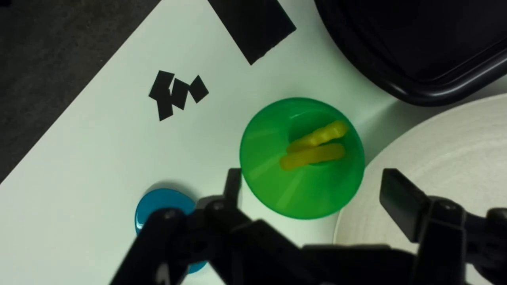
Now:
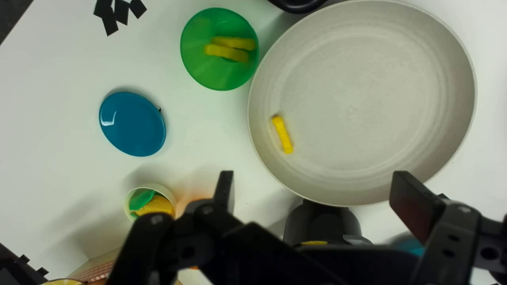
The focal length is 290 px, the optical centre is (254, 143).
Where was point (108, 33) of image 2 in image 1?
[161, 118]
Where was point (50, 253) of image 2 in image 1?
out of view
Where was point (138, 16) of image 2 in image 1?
[197, 100]
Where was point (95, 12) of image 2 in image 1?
[150, 94]
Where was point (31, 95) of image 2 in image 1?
[69, 180]
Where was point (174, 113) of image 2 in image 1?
hidden
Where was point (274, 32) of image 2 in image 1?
[380, 128]
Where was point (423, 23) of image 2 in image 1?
out of view
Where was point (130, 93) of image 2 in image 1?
[173, 191]
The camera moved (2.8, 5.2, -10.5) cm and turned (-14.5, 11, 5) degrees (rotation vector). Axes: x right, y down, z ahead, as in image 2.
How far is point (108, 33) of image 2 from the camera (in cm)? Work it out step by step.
Same point in image 1: (161, 118)
Lens distortion: small
Corrected for the turn = (161, 118) rotated by (14.5, -11, -5) degrees = (81, 47)
Parallax in x = 81 - 108 = -27 px
Pixels from centre = 81 - 254 = -173 px
Depth = (focal length * move right - pixels from centre * move ahead) / parallax = (290 * 2.8 - (-173) * (-10.5)) / (-27) = (812 - 1816.5) / (-27) = -1004.5 / (-27) = 37.2 cm
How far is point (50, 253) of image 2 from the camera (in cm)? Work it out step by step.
Same point in image 1: out of view, so can't triangulate
Estimated depth ~ 55.7 cm
